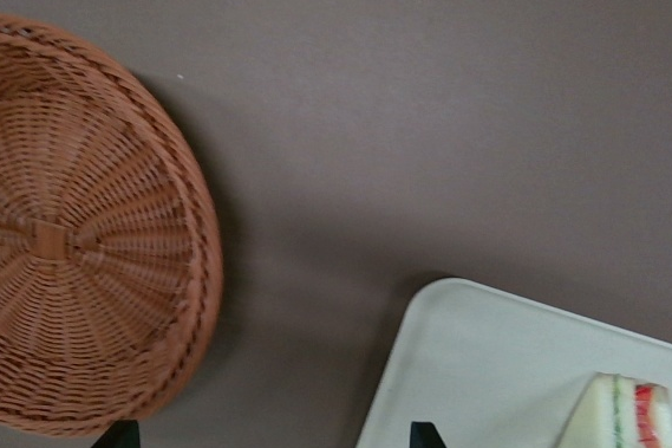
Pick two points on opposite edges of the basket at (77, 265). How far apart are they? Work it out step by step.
Physical span ≈ 27.7 cm
Edge pixels: (76, 38), (76, 435)
Span in the image = 435 - 38 = 397 px
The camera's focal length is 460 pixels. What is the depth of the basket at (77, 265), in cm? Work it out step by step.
Depth = focal length · physical span / span in the image = 460 · 27.7 / 397 = 32.1 cm
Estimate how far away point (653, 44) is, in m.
0.280
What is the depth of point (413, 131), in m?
0.311
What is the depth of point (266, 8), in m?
0.304
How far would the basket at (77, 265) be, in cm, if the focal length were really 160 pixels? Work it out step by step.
Depth = focal length · physical span / span in the image = 160 · 27.7 / 397 = 11.2 cm
